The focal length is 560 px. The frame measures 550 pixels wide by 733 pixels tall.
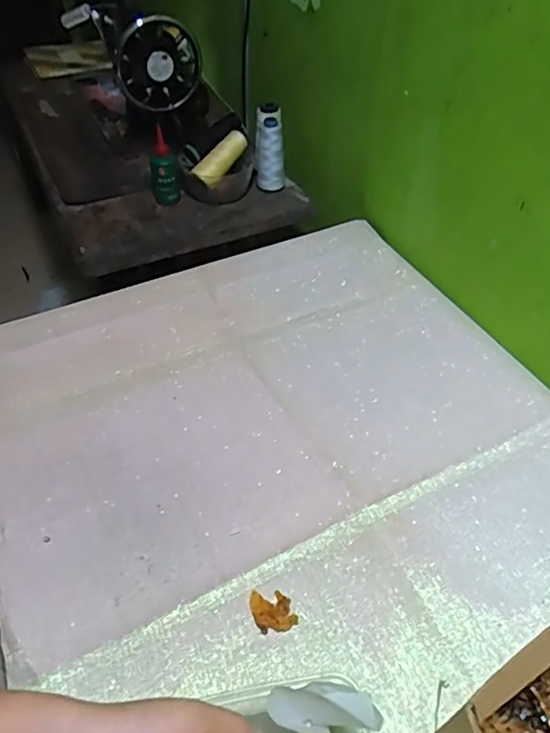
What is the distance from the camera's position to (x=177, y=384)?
0.65 meters

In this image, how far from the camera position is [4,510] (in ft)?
1.77

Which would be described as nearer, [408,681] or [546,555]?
[408,681]

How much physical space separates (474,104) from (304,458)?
1.376 ft

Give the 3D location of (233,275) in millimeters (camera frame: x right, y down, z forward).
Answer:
(-56, -123, 758)

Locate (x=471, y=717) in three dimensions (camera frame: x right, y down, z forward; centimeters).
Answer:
(11.6, 20.7, 33.1)

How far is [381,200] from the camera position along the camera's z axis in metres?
0.81

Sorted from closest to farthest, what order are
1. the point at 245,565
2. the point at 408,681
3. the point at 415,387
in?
the point at 408,681 → the point at 245,565 → the point at 415,387

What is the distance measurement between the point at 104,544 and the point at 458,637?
319mm

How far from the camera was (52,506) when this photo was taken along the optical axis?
1.784 ft

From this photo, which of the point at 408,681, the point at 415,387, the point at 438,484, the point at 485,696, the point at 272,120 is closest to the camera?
the point at 485,696

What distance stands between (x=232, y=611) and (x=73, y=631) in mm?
130

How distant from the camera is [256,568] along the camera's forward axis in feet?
1.64

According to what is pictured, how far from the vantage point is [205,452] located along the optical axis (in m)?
0.58

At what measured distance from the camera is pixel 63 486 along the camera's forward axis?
0.56 meters

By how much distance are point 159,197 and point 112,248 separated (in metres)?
0.12

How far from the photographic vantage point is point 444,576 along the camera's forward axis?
1.618 feet

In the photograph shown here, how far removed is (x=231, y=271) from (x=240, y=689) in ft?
1.65

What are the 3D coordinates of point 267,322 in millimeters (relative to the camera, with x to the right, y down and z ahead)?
(-9, -56, 712)

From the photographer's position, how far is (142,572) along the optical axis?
0.50 meters

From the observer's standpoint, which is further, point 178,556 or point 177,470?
point 177,470

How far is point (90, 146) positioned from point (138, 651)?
0.88m

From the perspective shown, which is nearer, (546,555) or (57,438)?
(546,555)
